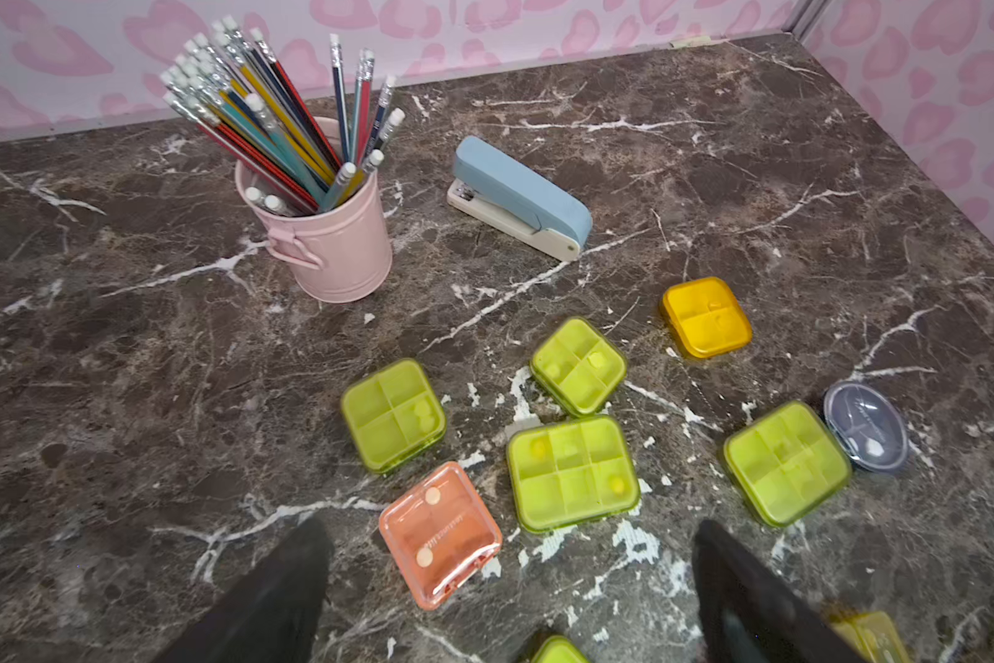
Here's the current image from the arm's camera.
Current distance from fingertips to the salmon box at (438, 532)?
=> 227 mm
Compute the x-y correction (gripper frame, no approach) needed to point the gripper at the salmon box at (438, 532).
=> left: 49 mm, down: 178 mm
